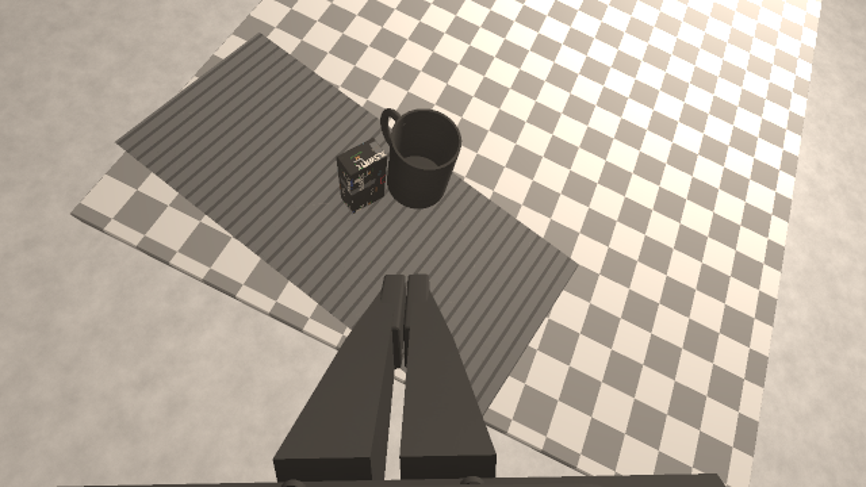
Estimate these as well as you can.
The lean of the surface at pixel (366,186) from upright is 0 deg.
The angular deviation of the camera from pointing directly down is 22 deg.
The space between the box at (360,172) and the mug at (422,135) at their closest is 10 mm.
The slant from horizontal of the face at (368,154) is 1 deg.
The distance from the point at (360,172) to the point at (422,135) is 118 mm.
